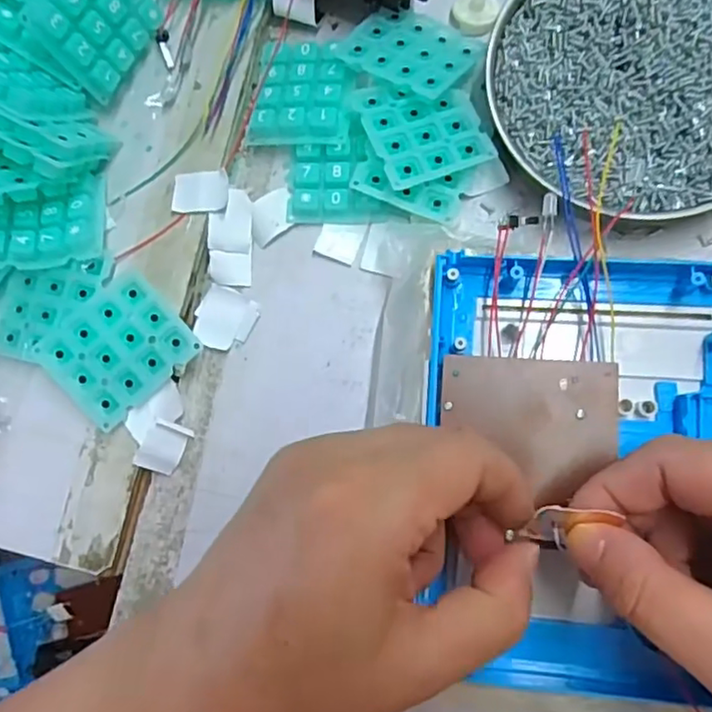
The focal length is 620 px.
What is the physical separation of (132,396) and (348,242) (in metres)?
0.124

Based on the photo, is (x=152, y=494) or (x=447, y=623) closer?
(x=447, y=623)

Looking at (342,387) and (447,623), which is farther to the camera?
(342,387)

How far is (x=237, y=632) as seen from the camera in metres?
0.167

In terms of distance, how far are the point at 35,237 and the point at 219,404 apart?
0.114 meters

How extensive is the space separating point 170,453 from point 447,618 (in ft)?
0.536

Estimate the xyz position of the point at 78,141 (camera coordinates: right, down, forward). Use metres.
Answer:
(-0.125, -0.096, 0.280)

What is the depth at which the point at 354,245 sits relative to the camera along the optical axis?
0.300 meters

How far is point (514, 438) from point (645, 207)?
118mm

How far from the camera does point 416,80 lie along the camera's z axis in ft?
0.931

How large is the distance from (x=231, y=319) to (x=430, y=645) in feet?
0.597

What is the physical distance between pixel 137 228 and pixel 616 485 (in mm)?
243

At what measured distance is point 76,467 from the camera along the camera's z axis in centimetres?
28.6

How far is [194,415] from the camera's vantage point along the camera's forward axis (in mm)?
297

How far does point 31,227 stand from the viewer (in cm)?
29.0

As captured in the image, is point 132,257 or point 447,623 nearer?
point 447,623

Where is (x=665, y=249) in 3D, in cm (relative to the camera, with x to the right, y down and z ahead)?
(14.3, -4.9, 28.8)

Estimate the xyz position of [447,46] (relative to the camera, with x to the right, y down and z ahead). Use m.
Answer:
(0.044, -0.147, 0.297)

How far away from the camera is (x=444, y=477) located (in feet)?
0.560

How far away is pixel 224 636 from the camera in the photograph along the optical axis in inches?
6.65

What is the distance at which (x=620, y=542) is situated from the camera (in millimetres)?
184
